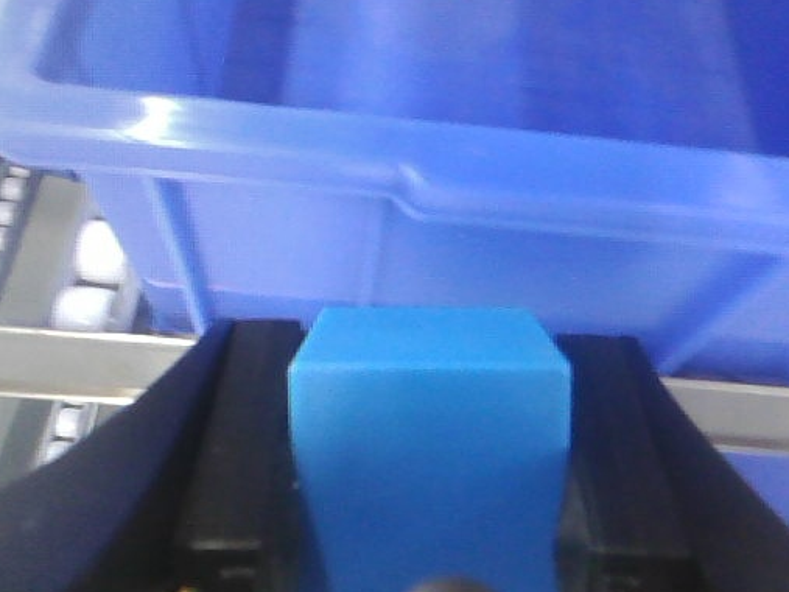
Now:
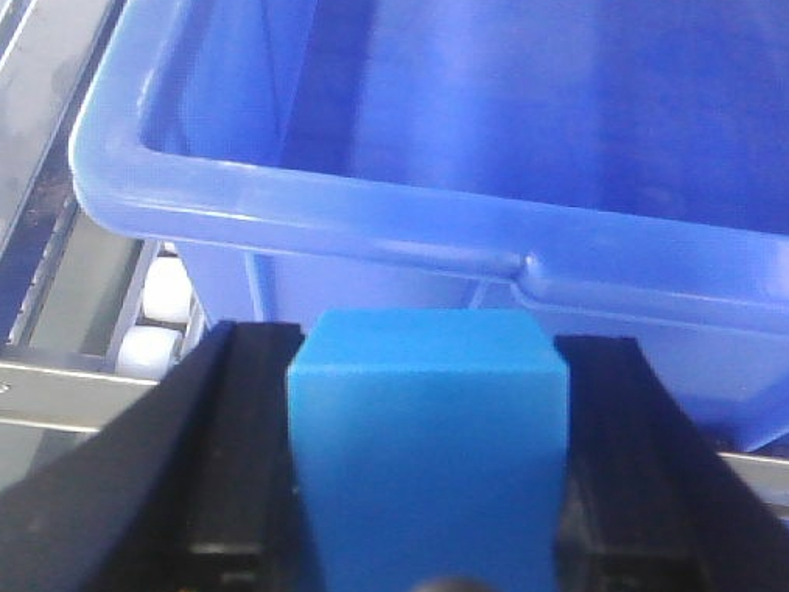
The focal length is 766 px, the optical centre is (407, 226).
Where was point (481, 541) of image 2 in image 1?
moved
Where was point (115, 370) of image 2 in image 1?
[52, 325]
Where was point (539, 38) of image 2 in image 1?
[463, 0]
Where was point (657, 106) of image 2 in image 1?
[577, 62]
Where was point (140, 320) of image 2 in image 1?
[75, 281]
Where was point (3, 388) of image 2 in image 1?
out of view
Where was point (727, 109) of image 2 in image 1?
[644, 62]
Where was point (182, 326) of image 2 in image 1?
[117, 286]
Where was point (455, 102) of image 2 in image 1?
[381, 62]
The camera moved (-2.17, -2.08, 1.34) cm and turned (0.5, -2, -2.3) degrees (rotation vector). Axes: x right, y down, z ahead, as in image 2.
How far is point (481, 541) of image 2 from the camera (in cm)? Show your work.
In image 1: it moved, so can't triangulate
Depth: about 9.8 cm
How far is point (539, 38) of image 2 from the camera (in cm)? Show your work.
In image 1: (463, 0)
Lens distortion: small
Corrected for the turn = (463, 0) rotated by (-0.5, 2, 2.3) degrees = (499, 9)
Parallax in x = 499 - 539 = -40 px
Pixels from centre = 499 - 407 = 92 px
Depth = (focal length * move right - pixels from centre * move ahead) / parallax = (766 * (-2.17) - 92 * 1.34) / (-40) = (-1662.22 - 123.28) / (-40) = -1785.5 / (-40) = 44.6 cm
